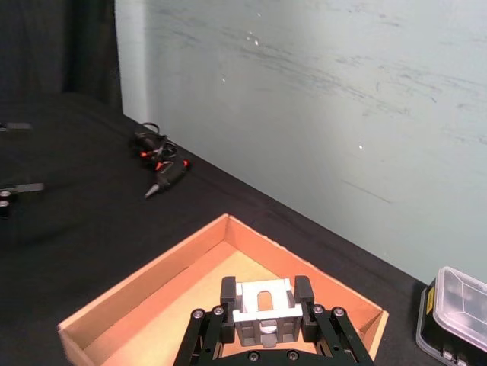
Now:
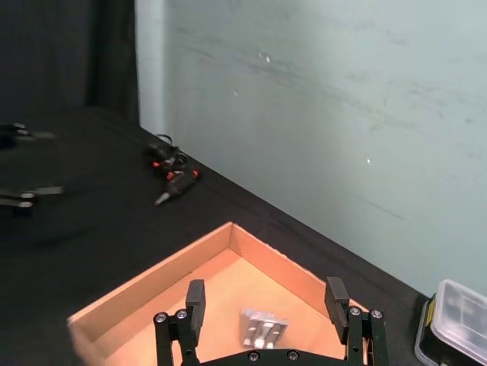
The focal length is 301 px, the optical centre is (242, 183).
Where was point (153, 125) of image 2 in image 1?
[137, 113]
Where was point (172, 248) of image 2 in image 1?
[165, 242]
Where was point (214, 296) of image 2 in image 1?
[213, 292]
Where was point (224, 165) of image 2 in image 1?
[212, 154]
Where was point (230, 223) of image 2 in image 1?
[225, 215]
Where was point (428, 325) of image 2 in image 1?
[429, 313]
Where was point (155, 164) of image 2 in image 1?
[143, 154]
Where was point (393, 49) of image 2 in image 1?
[386, 32]
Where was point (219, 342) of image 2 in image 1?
hidden
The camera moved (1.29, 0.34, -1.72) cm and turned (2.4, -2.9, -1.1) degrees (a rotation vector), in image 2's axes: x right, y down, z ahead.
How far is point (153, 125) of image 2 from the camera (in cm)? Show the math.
Match in image 1: (137, 113)
Lens distortion: small
Without the rotation = (137, 113) rotated by (-2.4, 2.9, 1.1) degrees = (156, 125)
Disparity in x = 156 − 153 = 3 px, too small to triangulate
Depth ≈ 110.3 cm
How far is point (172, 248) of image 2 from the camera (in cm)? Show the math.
Match in image 1: (165, 242)
Lens distortion: small
Without the rotation = (165, 242) rotated by (-2.4, 2.9, 1.1) degrees = (179, 253)
Disparity in x = 179 − 172 = 7 px, too small to triangulate
Depth ≈ 38.0 cm
